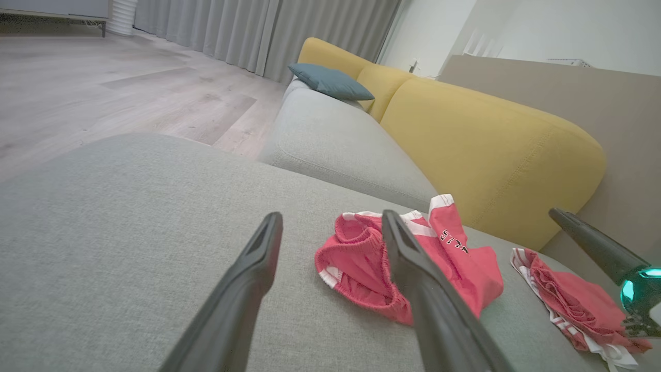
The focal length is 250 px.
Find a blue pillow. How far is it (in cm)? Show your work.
Position in the image: (327, 80)
Opposite edges: (289, 66), (373, 98)
Size in the image = sqrt((373 - 289)**2 + (98 - 66)**2) = 90 px
True size ~ 63.4 cm
Distance = focal length * true size / size in the image = 250 * 63.4 / 90 = 176.1 cm
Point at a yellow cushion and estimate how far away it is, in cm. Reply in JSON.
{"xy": [503, 155], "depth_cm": 67.1}
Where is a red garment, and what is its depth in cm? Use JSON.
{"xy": [352, 264], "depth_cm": 25.3}
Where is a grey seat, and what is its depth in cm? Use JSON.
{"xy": [131, 218], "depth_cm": 24.1}
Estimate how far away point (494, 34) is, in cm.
161.7
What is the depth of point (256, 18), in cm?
309.8
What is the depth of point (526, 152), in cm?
62.9
